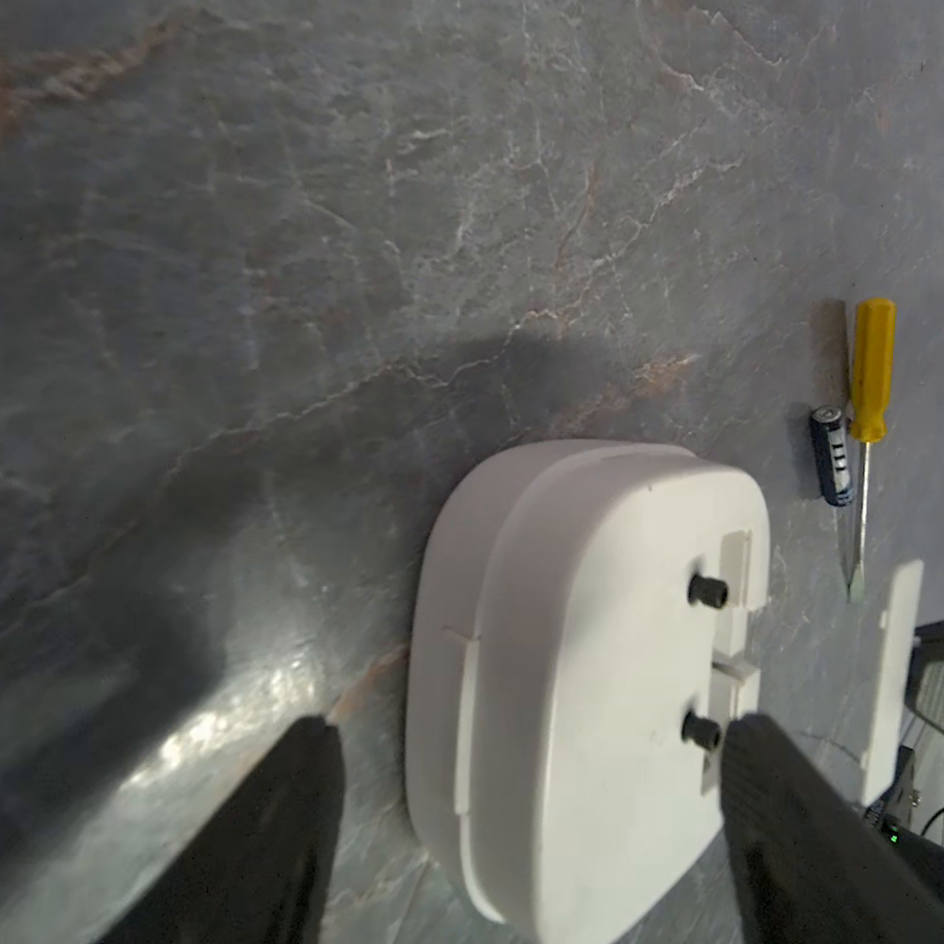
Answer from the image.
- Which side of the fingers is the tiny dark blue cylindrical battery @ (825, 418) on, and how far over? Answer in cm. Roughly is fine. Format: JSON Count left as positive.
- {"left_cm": -14}
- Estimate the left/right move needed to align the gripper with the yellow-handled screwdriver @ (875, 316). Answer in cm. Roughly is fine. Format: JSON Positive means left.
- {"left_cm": -17}
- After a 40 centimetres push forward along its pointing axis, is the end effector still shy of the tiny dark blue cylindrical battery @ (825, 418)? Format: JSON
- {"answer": false}
